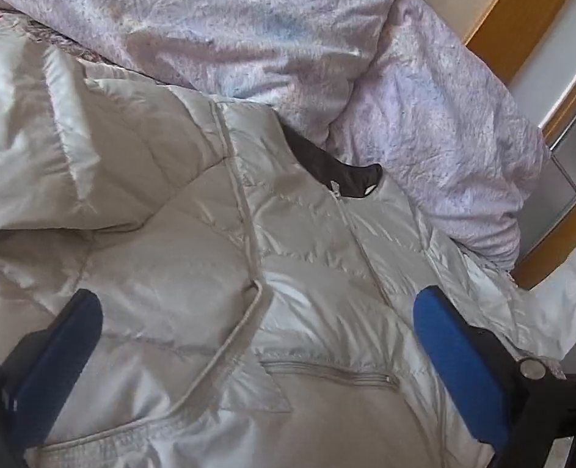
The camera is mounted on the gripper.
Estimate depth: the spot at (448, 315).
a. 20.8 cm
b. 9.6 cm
b
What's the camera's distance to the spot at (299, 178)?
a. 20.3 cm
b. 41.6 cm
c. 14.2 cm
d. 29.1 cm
b
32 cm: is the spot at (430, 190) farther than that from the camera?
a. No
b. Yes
b
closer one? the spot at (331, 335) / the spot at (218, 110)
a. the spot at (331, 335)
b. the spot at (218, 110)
a
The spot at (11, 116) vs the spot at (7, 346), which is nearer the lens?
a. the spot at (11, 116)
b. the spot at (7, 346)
b
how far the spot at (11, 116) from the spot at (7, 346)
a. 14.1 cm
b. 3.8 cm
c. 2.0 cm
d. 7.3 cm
a
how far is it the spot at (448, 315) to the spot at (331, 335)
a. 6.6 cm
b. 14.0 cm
b
